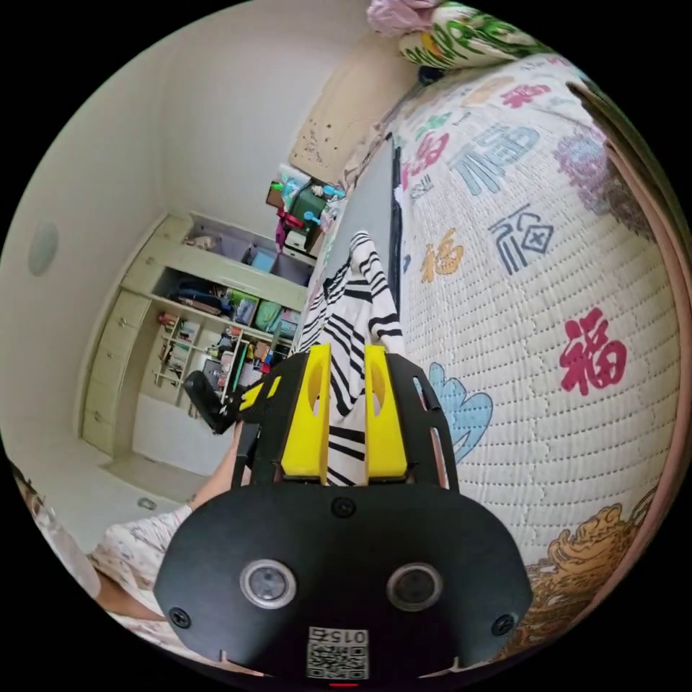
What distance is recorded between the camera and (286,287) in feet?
10.822

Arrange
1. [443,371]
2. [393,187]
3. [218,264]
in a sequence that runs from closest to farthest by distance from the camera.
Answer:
[443,371], [393,187], [218,264]

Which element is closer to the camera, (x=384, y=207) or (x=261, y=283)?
(x=384, y=207)

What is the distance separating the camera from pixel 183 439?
266.4 centimetres

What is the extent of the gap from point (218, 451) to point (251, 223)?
3850 mm

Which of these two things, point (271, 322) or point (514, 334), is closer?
point (514, 334)

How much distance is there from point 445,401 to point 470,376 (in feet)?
0.151

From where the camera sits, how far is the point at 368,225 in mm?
668

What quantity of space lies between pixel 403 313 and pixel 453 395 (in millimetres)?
185

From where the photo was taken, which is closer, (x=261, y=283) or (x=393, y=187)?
(x=393, y=187)

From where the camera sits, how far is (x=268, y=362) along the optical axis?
9.911ft

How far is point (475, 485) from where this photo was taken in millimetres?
171

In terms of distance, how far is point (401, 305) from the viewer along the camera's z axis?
1.241 ft

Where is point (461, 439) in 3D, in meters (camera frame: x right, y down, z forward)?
(0.146, 0.106, 0.210)

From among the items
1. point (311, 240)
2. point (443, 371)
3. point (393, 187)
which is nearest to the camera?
point (443, 371)

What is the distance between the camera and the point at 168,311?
267.4 centimetres

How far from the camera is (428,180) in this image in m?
0.401

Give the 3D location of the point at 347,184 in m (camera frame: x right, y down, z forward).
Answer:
(0.051, -1.549, 1.511)

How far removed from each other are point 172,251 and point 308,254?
2409mm

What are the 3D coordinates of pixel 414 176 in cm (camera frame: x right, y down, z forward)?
(22.5, -54.3, 47.1)

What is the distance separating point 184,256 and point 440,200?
378.8 centimetres

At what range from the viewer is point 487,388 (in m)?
0.198

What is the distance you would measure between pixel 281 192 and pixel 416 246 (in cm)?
262.1
